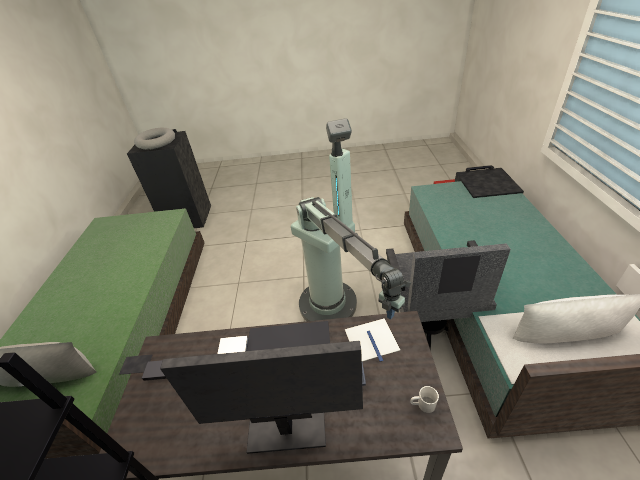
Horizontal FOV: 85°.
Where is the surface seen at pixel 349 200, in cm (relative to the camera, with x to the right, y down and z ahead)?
(18.3, -24.6, 217.8)

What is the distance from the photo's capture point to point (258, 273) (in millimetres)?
3285

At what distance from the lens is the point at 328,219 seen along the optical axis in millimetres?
1920

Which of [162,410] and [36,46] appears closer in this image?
[162,410]

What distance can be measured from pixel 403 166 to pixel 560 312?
3119 mm

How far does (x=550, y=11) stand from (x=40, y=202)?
4.633 meters

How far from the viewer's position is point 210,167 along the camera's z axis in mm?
5094

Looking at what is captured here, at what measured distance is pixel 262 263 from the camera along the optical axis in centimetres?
338.8

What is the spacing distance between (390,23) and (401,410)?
4.337 meters

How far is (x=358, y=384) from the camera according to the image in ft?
4.023

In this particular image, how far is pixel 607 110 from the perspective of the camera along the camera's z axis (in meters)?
2.324

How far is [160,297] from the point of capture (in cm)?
271.0

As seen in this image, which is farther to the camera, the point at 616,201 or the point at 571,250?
the point at 571,250

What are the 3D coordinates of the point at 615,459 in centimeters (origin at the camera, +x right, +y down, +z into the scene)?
(160.7, 119.3, 190.5)

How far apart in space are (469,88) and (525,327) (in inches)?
143.04

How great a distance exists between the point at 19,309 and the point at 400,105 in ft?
15.512

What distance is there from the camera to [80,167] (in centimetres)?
367.2

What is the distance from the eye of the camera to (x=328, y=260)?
7.994 feet

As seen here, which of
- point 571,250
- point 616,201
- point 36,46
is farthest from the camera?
point 36,46

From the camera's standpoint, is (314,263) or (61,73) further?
(61,73)

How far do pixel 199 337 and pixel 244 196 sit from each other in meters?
2.741

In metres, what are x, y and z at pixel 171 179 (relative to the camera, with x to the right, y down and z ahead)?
(-1.503, -0.612, 3.545)

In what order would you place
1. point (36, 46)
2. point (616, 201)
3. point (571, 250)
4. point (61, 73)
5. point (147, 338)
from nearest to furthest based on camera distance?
1. point (147, 338)
2. point (616, 201)
3. point (571, 250)
4. point (36, 46)
5. point (61, 73)
